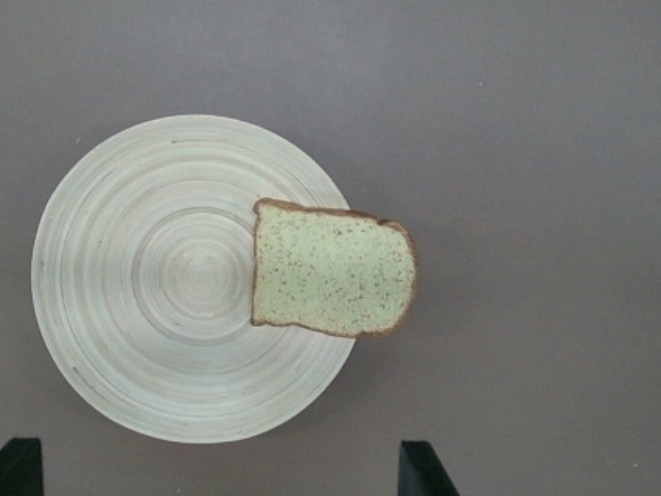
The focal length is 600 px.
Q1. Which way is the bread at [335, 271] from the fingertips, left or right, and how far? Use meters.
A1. 0.073 m right or so.

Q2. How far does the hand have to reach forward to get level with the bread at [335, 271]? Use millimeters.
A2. The bread at [335, 271] is 354 mm ahead.

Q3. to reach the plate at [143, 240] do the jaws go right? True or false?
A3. False.

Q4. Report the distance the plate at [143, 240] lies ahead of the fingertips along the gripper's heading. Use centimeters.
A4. Approximately 39.5 cm.

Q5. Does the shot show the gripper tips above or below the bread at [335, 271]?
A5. The gripper tips appear below the bread at [335, 271] in the shot.

